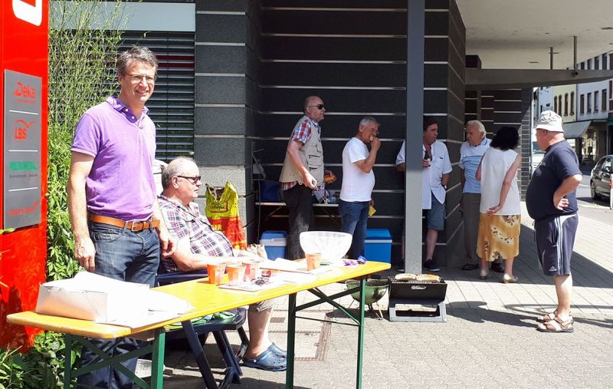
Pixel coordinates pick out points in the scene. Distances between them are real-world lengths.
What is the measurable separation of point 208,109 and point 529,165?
18686 millimetres

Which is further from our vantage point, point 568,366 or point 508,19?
point 508,19

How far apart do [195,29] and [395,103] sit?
273 cm

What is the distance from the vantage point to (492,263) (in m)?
10.1

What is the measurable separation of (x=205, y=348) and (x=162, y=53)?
12.6 feet

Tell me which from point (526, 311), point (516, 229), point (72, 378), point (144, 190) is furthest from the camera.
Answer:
point (516, 229)

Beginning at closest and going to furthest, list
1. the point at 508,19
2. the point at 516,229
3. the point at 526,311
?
the point at 526,311
the point at 516,229
the point at 508,19

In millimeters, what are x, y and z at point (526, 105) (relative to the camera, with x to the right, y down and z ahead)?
(6415, -2597, 25000)

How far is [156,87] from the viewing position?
8.84 m

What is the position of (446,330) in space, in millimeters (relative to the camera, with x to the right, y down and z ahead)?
(1115, 1081, 6820)

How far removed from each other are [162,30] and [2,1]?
186 inches

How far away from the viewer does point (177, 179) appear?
523 centimetres

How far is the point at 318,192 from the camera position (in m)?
9.59

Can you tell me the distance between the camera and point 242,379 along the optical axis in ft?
17.5

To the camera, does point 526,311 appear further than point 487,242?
No

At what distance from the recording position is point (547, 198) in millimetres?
6809

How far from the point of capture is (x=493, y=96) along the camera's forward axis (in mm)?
22703

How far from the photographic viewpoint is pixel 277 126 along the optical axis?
33.8ft

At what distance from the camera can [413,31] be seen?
8.03 meters

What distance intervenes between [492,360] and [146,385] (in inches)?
129

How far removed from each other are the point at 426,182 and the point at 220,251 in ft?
15.8

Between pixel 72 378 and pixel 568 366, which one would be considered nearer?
pixel 72 378

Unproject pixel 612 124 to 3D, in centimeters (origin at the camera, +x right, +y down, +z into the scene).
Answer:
(2023, -461, 5653)
